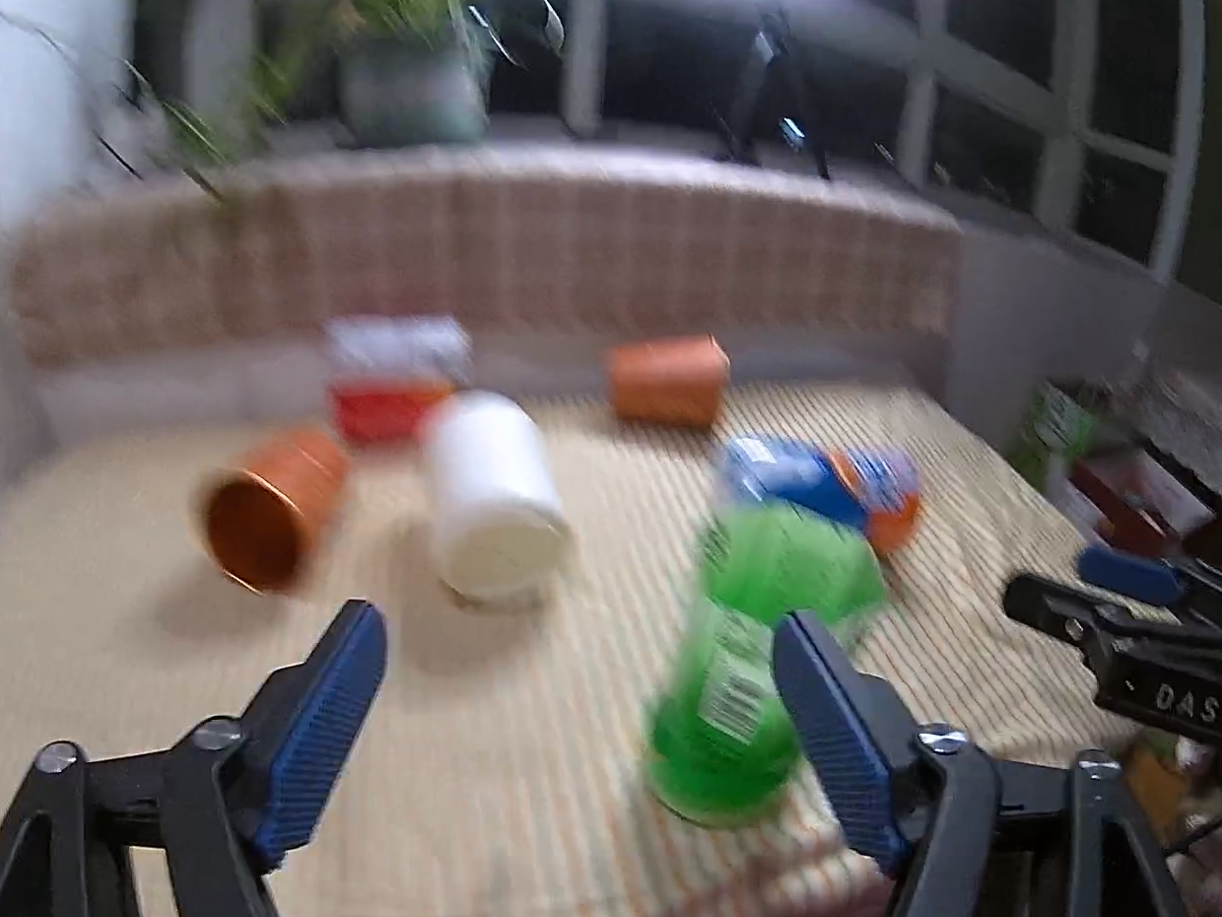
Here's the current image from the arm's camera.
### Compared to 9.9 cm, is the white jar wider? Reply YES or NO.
NO

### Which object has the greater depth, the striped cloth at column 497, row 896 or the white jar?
the white jar

